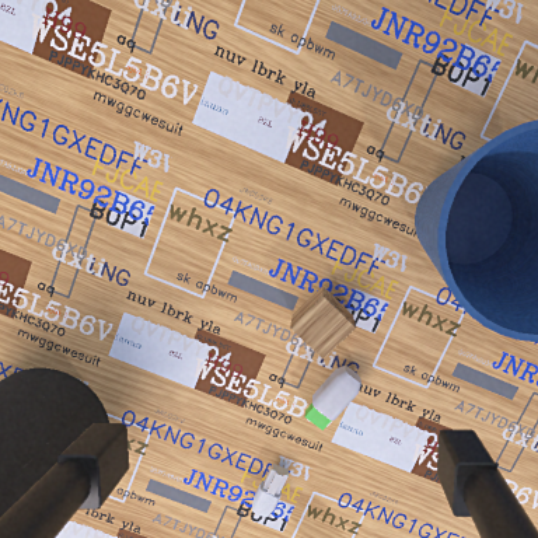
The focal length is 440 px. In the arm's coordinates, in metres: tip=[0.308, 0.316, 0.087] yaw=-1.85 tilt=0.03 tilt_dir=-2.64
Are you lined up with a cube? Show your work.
Cube: pixel (322, 322)
Where the gripper would land: (298, 333)
Error right in the image ≈ 0.014 m
Error up in the image ≈ 0.006 m
Image right, in the arm's axes = (cos(yaw), sin(yaw)) = (cos(-1.85), sin(-1.85)) = (-0.276, -0.961)
Image up, in the arm's axes = (-sin(yaw), cos(yaw)) = (0.961, -0.276)
Move = error right * image right + error up * image up = 0.014 * (-0.276, -0.961) + 0.006 * (0.961, -0.276) = (0.002, -0.015) m
Target = tip + move = (0.308, 0.316) + (0.002, -0.015) = (0.310, 0.301) m
Distance to move = sqrt(0.002^2 + (-0.015)^2) = 0.015 m
Lined up (within 0.02 m)? 0.015 < 0.02, so yes
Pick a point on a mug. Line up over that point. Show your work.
Mug: pixel (17, 439)
Where the gripper would land: (298, 333)
Error right in the image ≈ -0.137 m
Error up in the image ≈ -0.042 m
Image right, in the arm's axes = (cos(yaw), sin(yaw)) = (cos(-1.85), sin(-1.85)) = (-0.276, -0.961)
Image up, in the arm's axes = (-sin(yaw), cos(yaw)) = (0.961, -0.276)
Move = error right * image right + error up * image up = -0.137 * (-0.276, -0.961) + (-0.042) * (0.961, -0.276) = (-0.003, 0.143) m
Target = tip + move = (0.308, 0.316) + (-0.003, 0.143) = (0.305, 0.459) m
Distance to move = sqrt((-0.003)^2 + 0.143^2) = 0.143 m
Already lined up (within 0.02 m)? 0.143 >= 0.02, so no
